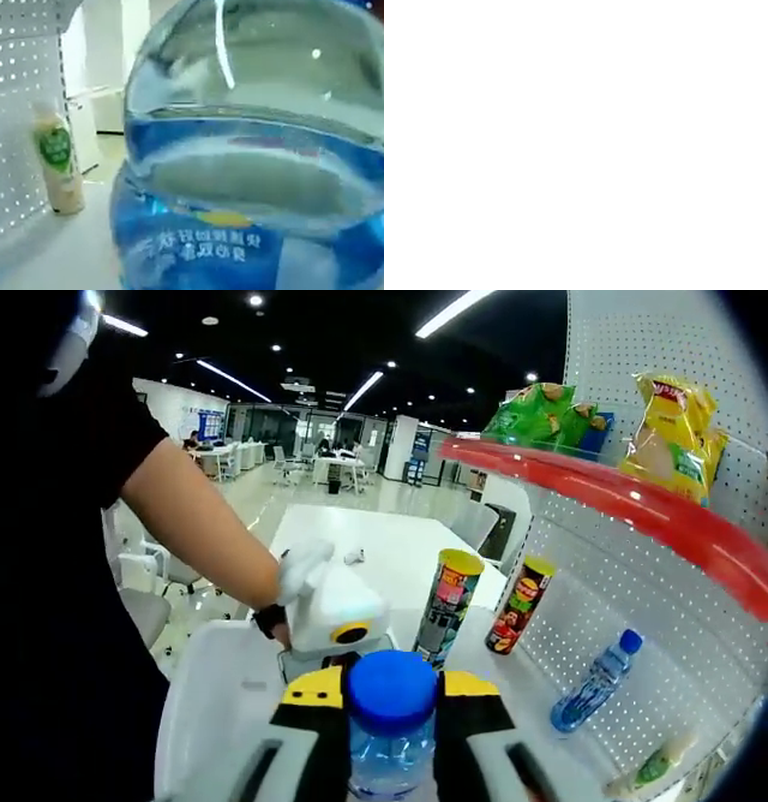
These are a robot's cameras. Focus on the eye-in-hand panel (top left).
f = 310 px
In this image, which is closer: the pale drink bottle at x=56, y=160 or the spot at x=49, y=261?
the spot at x=49, y=261
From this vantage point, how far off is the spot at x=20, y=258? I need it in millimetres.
340 mm
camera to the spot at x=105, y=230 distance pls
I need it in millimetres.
410 mm
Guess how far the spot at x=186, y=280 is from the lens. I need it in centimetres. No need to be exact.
6 cm
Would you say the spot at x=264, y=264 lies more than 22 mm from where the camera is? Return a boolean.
true
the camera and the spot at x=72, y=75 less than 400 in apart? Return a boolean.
true
